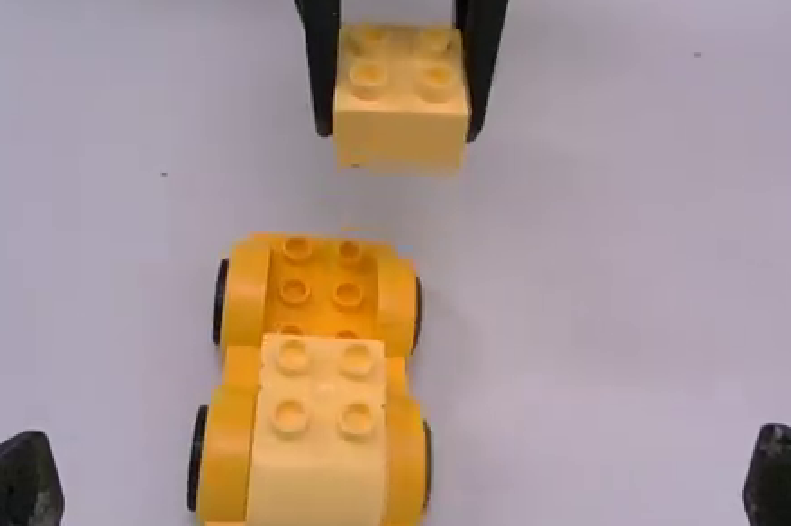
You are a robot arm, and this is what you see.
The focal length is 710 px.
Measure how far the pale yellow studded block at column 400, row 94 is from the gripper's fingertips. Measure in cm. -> 10 cm
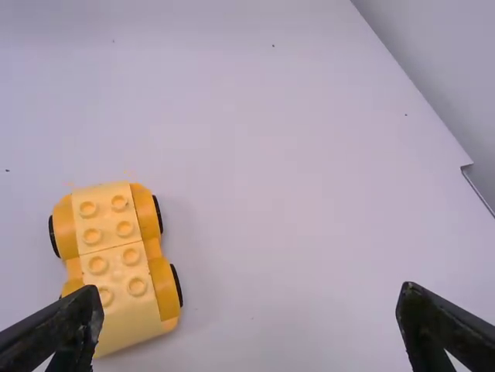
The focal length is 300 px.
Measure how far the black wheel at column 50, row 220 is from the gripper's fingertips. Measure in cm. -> 14 cm
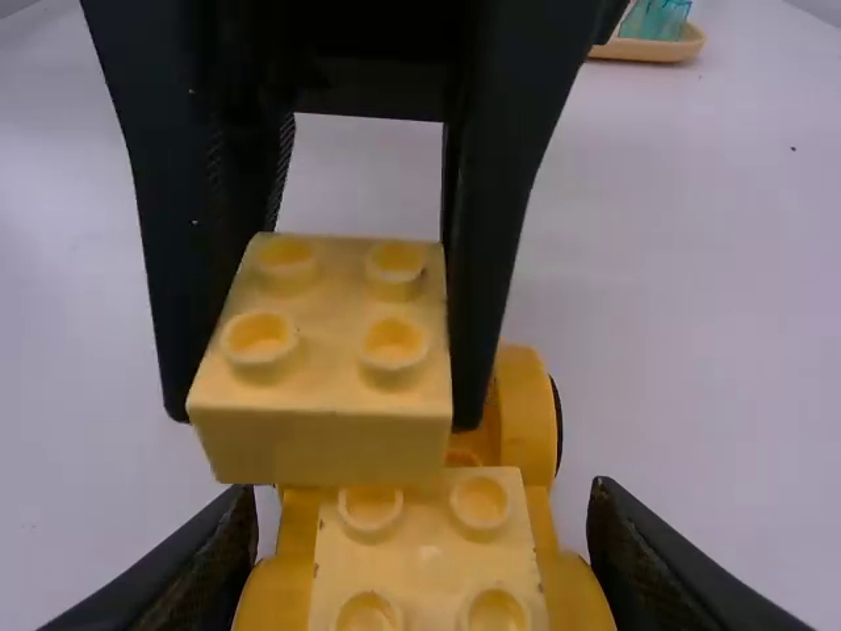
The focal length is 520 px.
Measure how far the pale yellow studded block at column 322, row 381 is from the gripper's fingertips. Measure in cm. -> 4 cm
